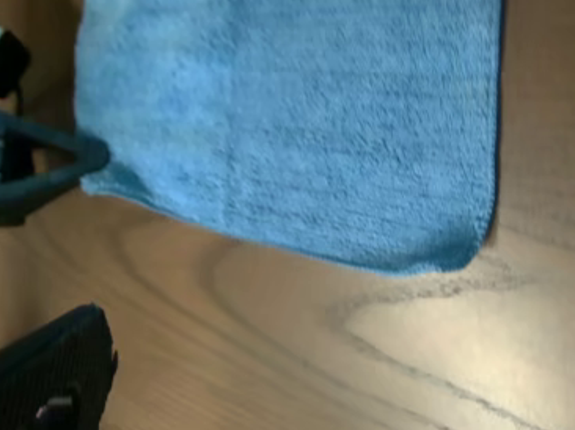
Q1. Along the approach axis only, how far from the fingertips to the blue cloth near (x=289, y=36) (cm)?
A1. Around 18.7 cm

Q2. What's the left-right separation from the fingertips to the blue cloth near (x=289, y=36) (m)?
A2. Left 0.029 m

